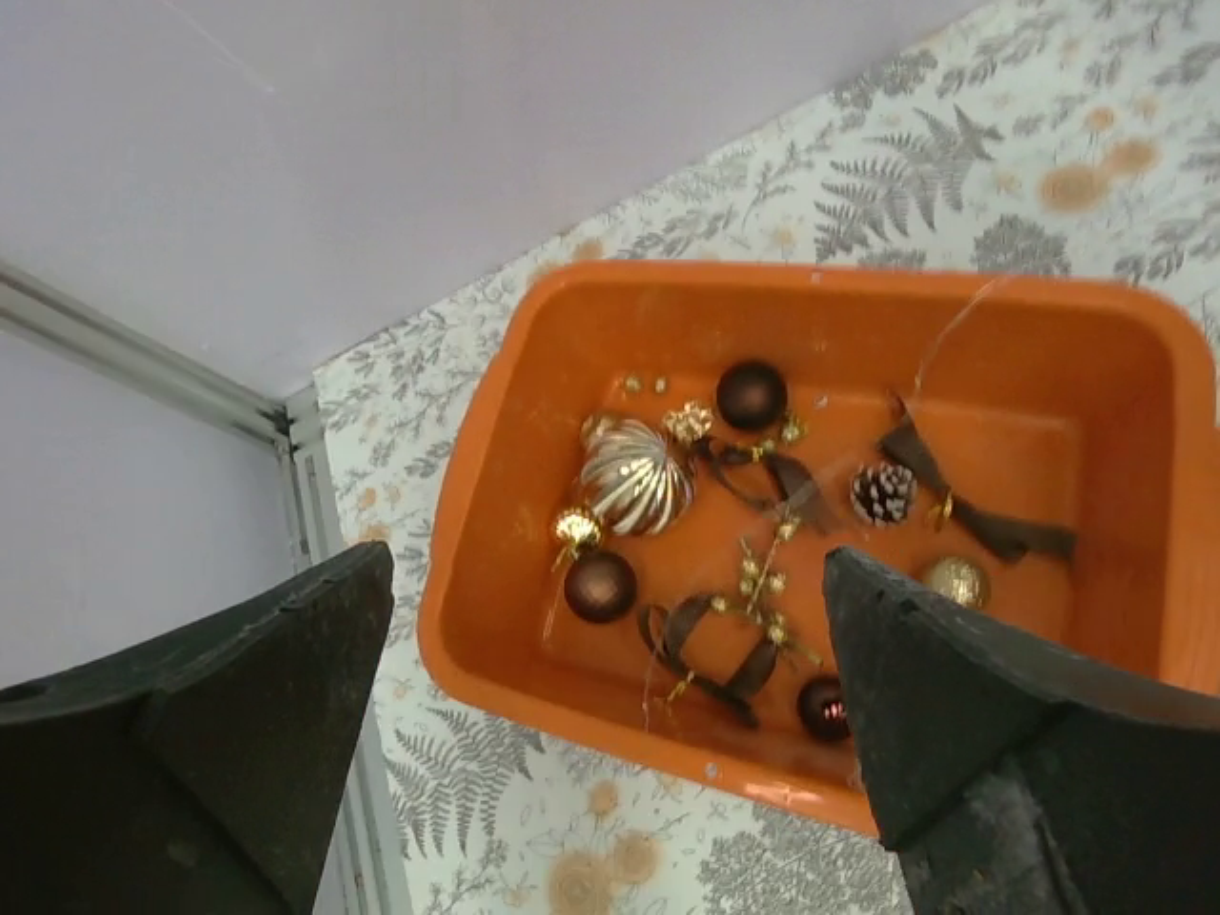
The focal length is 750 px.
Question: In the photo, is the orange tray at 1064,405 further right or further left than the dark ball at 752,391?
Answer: right

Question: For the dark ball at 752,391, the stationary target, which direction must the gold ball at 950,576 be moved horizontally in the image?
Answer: left

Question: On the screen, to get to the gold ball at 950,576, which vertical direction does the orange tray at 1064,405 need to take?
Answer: down

